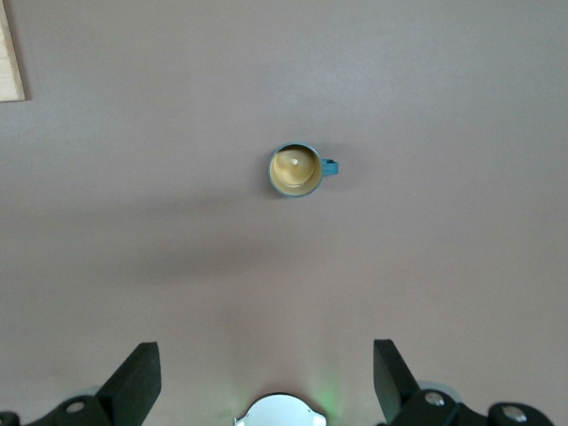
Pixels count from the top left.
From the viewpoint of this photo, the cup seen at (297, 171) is 62.5 centimeters away.
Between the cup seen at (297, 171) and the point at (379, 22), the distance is 27.1 centimeters.
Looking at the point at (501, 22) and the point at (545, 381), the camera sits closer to the point at (501, 22).
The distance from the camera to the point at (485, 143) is 61.6 centimeters.
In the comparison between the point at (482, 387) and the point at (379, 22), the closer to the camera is the point at (379, 22).
